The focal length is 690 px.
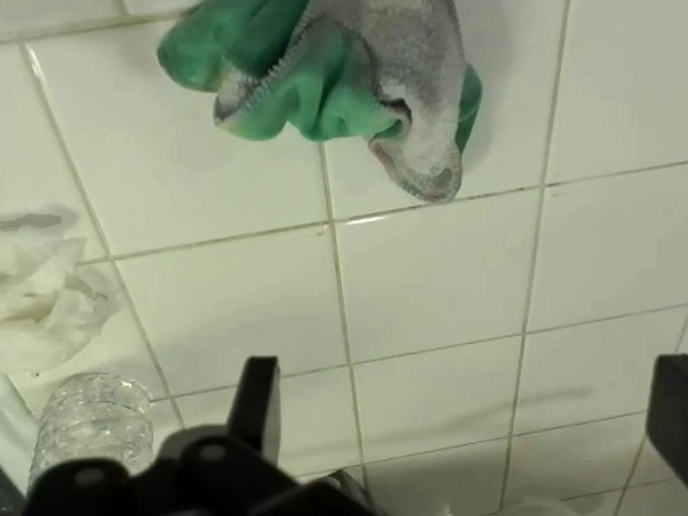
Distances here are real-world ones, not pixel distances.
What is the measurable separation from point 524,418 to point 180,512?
42.3cm

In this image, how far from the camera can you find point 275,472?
10.9 cm

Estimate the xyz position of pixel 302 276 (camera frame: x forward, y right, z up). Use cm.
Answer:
(37.4, -2.2, -1.0)

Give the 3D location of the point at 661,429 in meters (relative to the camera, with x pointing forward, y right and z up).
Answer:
(0.154, 0.071, -0.038)

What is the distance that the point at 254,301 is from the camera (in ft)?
1.246

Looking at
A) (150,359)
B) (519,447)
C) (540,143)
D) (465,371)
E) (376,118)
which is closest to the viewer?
(376,118)

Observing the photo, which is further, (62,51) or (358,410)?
(358,410)

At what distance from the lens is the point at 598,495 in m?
0.592

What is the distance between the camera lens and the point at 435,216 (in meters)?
0.362

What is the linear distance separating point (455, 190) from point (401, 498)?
1.016ft

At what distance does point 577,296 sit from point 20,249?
12.17 inches

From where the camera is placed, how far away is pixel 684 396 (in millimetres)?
144

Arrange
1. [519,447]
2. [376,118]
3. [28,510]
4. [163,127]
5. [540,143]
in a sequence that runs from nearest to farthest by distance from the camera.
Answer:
[28,510], [376,118], [163,127], [540,143], [519,447]

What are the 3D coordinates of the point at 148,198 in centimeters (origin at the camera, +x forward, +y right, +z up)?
(32.8, -9.2, 2.8)

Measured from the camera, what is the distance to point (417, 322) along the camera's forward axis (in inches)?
16.22

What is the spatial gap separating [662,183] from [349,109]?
0.195 m

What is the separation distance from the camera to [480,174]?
0.348m

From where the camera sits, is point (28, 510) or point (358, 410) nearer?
point (28, 510)

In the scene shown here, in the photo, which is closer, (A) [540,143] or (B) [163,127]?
(B) [163,127]

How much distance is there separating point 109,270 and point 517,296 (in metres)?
0.230

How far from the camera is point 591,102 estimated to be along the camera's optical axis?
1.085 feet

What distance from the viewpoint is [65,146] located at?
30.4 centimetres

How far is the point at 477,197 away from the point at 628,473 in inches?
13.63
